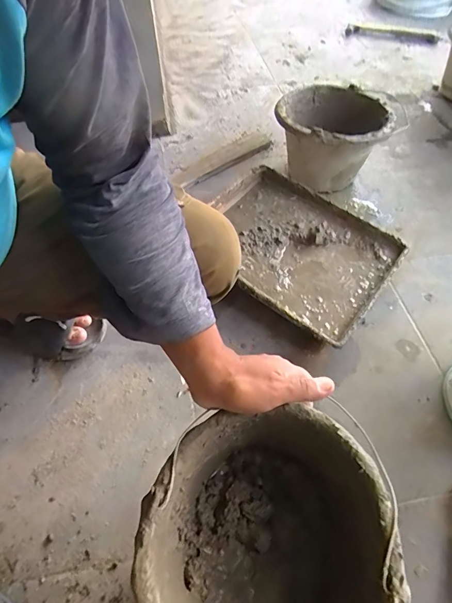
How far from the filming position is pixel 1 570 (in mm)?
449

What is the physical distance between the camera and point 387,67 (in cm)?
119.6

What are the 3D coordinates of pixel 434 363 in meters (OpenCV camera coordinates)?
(0.338, 0.100, 0.595)

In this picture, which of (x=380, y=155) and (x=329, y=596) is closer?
(x=329, y=596)

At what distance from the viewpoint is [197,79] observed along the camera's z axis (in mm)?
1202

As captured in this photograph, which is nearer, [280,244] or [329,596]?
[329,596]

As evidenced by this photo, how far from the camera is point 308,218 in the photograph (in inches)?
29.32

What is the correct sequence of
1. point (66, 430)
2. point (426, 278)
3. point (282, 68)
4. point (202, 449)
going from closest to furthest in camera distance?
point (202, 449)
point (66, 430)
point (426, 278)
point (282, 68)

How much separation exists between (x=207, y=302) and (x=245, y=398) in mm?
97

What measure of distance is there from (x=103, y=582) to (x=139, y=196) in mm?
450

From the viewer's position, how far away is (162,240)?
1.115 ft

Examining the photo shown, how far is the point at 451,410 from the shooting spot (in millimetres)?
542

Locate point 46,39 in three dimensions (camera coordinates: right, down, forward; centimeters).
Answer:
(-10.4, -15.1, 21.2)

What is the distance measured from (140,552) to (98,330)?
14.92 inches

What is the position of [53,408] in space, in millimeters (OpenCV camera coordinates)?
(-267, 166, 567)

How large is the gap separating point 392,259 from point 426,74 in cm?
92.6

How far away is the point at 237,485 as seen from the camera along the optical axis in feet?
1.418

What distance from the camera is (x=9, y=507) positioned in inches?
19.30

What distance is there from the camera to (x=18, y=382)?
598mm

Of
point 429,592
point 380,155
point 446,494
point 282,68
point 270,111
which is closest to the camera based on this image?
point 429,592

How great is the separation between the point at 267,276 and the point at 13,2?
1.744ft

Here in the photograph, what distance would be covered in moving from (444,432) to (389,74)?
3.771ft

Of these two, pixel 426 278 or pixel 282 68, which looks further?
pixel 282 68
